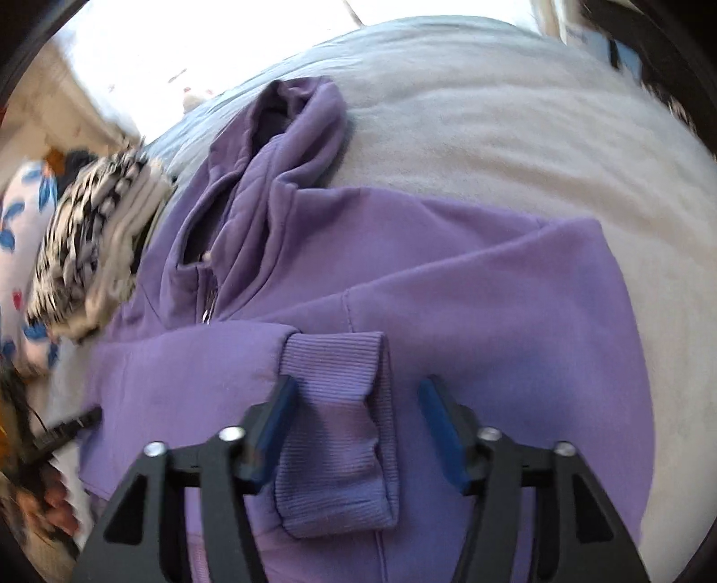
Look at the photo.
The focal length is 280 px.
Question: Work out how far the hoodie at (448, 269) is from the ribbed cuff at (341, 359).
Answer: The ribbed cuff at (341, 359) lies at a distance from the hoodie at (448, 269) of about 0.069 m.

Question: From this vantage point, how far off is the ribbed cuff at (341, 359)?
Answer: The ribbed cuff at (341, 359) sits 0.118 m from the camera.

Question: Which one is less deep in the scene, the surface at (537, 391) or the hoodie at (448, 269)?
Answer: Between the hoodie at (448, 269) and the surface at (537, 391), the nearer to the camera turns out to be the surface at (537, 391).

